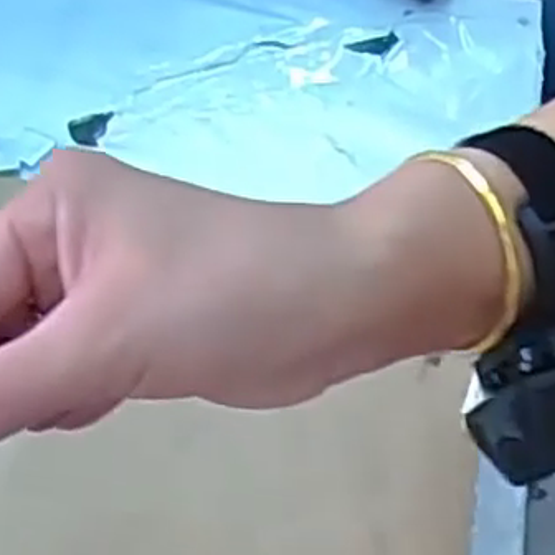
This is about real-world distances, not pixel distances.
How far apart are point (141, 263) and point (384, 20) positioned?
1.232 ft

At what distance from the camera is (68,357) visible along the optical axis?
271mm

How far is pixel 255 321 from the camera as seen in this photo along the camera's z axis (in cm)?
28.5

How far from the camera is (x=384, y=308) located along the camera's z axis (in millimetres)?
302

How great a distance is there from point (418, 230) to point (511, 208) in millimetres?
37

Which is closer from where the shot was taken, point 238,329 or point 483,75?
point 238,329

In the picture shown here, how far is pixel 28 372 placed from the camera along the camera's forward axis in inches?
10.65

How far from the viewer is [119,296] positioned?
10.75 inches

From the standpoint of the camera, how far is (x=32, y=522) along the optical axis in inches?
15.42

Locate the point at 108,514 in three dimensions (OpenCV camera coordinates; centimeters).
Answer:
(-6.1, 8.5, 39.5)

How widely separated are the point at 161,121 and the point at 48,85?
2.47 inches

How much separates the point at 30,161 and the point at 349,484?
0.730 feet

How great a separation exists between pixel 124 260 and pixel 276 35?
34.6cm

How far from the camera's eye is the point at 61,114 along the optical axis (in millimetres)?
541

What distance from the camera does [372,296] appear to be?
29.8 cm

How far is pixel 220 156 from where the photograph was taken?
0.534 metres

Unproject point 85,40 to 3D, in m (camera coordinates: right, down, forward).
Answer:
(-0.105, -0.129, 0.578)

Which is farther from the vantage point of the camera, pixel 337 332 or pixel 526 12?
pixel 526 12

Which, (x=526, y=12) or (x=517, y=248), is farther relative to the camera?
(x=526, y=12)

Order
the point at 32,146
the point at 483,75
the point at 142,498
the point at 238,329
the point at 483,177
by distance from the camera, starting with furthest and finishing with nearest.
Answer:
the point at 483,75, the point at 32,146, the point at 142,498, the point at 483,177, the point at 238,329

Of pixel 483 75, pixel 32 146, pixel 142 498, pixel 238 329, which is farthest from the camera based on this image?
pixel 483 75

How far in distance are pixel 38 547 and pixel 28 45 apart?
292 millimetres

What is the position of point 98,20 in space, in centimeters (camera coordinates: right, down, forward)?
(-10.0, -14.3, 59.1)
